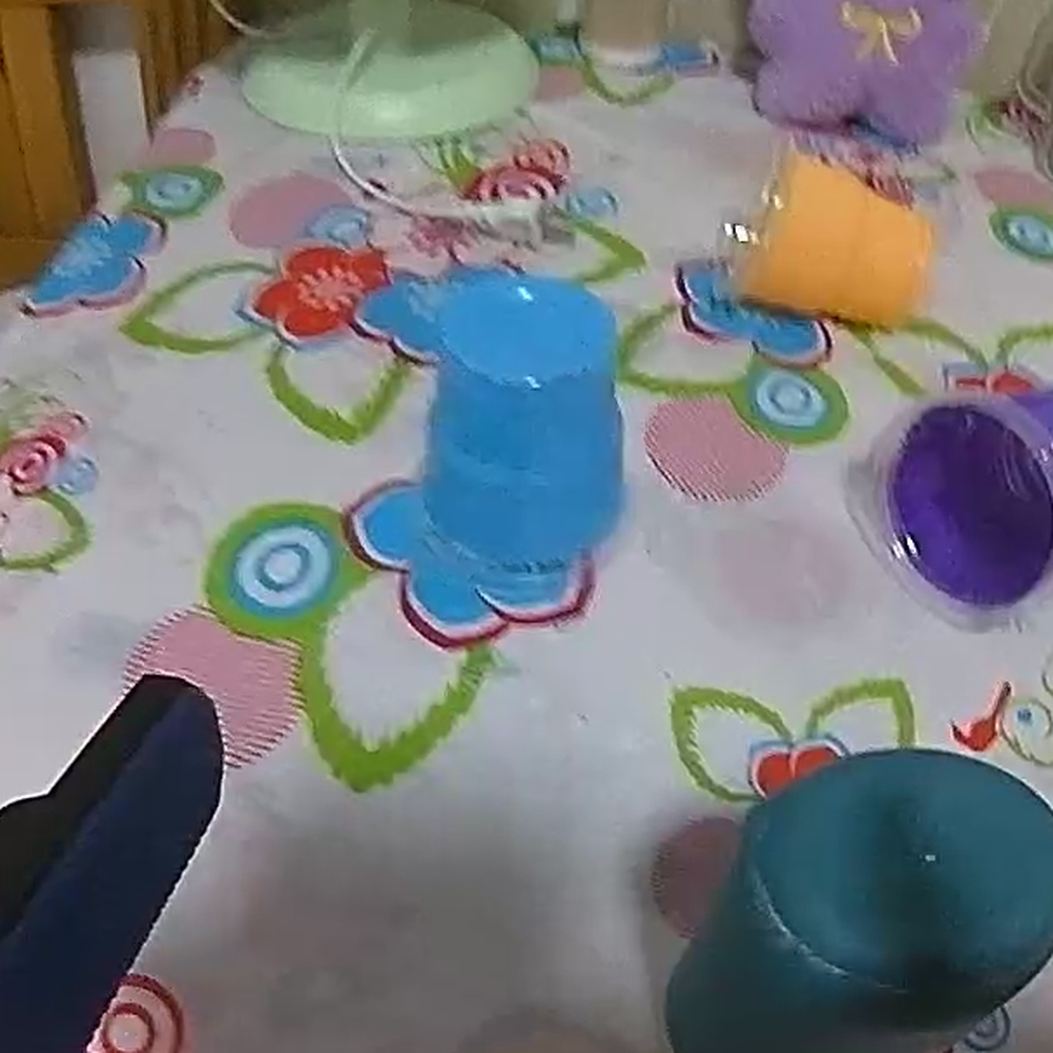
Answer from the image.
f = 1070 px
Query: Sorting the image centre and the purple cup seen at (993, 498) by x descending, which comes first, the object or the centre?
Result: the object
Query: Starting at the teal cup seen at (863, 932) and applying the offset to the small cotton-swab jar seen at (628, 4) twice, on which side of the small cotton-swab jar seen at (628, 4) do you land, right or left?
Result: left
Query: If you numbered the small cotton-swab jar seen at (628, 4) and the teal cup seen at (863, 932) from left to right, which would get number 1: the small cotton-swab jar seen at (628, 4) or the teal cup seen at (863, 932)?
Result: the small cotton-swab jar
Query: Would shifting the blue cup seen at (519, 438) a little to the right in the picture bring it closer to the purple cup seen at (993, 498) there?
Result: yes
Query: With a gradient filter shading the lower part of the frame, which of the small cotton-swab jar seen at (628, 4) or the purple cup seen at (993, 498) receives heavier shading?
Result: the purple cup
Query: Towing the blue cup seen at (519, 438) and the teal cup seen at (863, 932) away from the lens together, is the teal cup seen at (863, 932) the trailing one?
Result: yes
